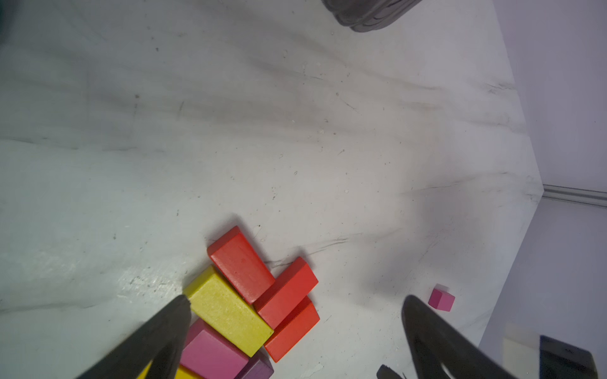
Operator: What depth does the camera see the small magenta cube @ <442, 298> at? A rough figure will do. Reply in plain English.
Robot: Measured from the camera, the small magenta cube @ <442, 298> is 15 inches away.
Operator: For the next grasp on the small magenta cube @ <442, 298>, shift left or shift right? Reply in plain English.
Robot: Measured against the claw, the small magenta cube @ <442, 298> lies right.
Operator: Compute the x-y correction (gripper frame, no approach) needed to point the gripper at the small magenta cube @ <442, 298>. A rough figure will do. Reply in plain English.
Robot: The sideways and vertical offset from the gripper's axis to the small magenta cube @ <442, 298> is 10 inches right and 10 inches down.
